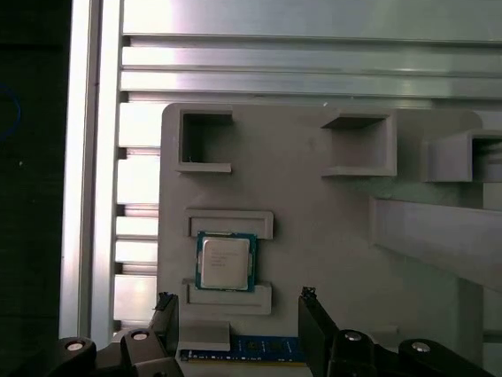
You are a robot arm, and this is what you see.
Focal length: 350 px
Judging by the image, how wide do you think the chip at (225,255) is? ~1.4 in
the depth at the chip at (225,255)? ~8.7 in
